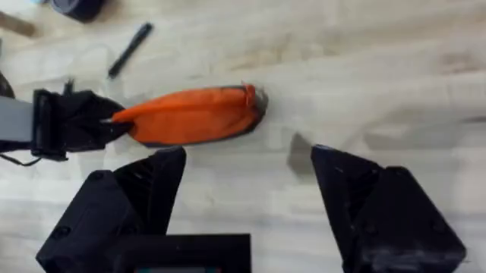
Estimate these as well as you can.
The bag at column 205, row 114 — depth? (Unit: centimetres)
37.8 cm
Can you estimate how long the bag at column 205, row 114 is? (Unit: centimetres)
20.1 cm
